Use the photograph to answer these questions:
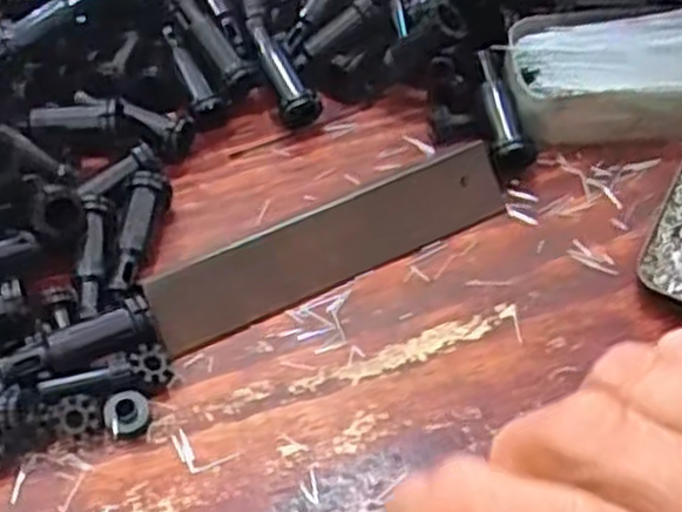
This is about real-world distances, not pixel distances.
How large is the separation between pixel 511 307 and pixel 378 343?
6.2cm

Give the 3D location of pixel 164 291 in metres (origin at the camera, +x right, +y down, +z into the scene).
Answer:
(-0.079, 0.016, 0.402)

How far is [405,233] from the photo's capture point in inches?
16.96

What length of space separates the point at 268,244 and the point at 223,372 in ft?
0.208

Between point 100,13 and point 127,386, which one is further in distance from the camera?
point 100,13

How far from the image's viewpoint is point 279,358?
1.297ft

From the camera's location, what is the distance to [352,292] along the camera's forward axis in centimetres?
41.6

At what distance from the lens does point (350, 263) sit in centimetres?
42.3

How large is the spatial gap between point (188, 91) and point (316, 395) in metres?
0.187

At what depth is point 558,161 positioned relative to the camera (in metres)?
0.460

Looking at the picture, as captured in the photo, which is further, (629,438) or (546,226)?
(546,226)

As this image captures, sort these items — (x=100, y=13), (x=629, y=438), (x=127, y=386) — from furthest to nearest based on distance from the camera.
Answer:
(x=100, y=13) > (x=127, y=386) > (x=629, y=438)

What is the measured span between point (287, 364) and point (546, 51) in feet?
0.688

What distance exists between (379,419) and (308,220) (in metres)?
0.101

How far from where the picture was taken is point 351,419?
14.77 inches

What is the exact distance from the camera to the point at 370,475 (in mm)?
362

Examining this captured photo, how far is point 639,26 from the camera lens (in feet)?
1.528

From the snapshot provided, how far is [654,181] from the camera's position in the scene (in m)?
0.443

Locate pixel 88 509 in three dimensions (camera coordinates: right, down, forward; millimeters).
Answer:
(-100, 101, 355)

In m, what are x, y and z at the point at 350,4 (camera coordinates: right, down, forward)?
(0.005, -0.138, 0.494)

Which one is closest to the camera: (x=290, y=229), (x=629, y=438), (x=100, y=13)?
(x=629, y=438)

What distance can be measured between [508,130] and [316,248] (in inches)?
4.47

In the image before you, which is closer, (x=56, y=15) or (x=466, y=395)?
(x=466, y=395)
